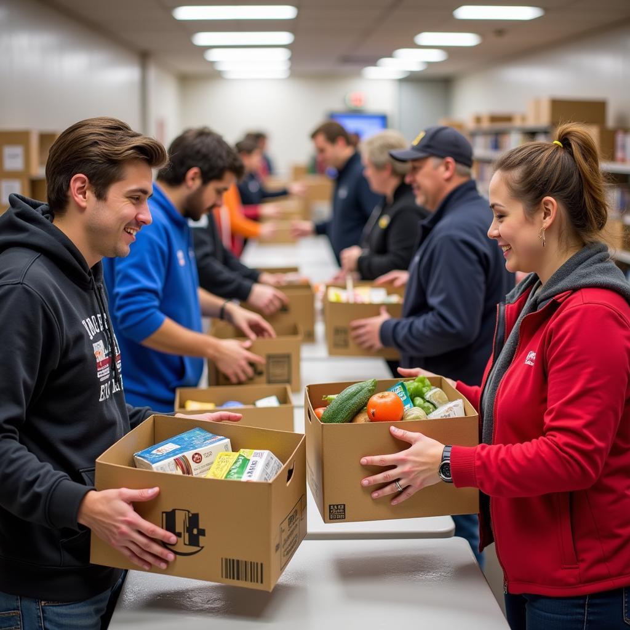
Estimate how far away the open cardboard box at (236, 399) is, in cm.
228.7
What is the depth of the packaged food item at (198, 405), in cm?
223.4
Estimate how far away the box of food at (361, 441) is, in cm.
146.9
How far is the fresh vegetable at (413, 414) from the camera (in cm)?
152.8
